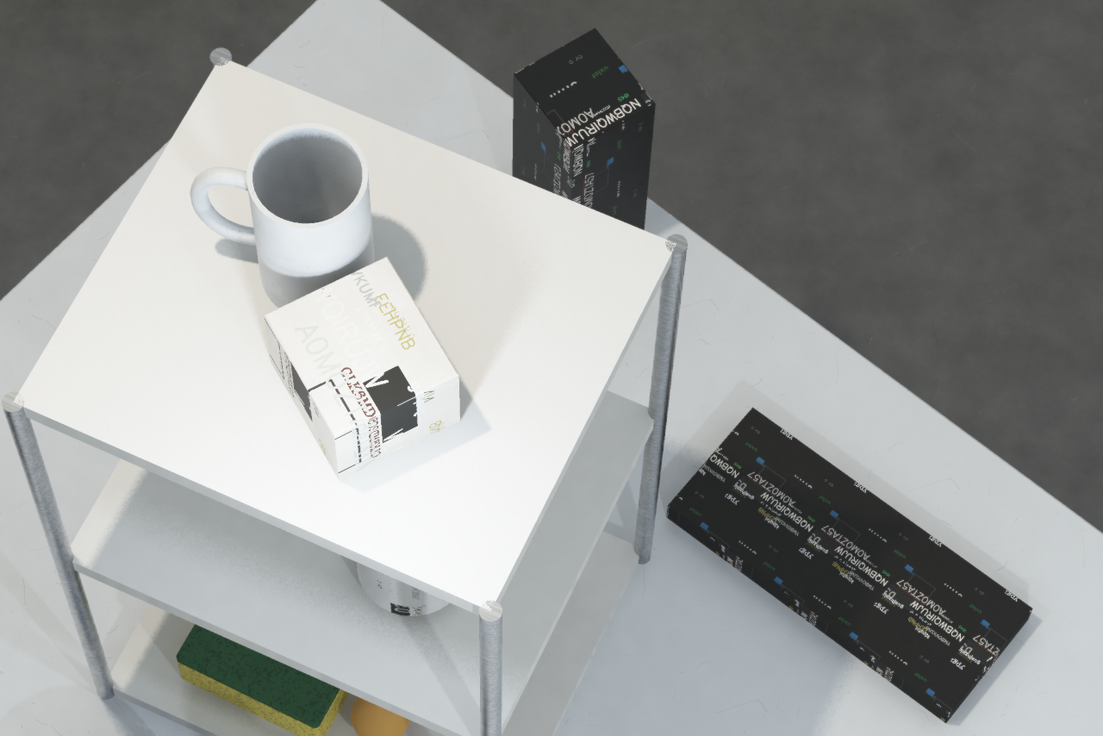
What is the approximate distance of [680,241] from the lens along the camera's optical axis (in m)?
1.761

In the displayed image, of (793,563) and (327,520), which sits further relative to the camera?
(793,563)

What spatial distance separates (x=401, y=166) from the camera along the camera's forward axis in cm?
178.0

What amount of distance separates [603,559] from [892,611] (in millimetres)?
204

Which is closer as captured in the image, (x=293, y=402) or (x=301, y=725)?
(x=293, y=402)

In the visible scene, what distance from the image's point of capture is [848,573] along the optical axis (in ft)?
7.037

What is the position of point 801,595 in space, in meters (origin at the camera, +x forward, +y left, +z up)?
(2.137, -0.174, -0.159)

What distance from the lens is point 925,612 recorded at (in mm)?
2133

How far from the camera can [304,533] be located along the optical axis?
1.683 m

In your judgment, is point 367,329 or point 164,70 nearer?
point 367,329

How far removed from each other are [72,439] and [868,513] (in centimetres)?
57.1

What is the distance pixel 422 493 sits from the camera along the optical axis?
5.539 feet

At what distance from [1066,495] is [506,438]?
4.230 ft

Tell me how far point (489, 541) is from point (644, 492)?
397 mm

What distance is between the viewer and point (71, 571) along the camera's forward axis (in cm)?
191.7

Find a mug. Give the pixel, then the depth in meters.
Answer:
[298,192], 1.725 meters

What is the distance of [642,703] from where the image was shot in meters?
2.124

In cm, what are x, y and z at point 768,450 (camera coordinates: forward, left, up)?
(218.6, -15.4, -5.9)
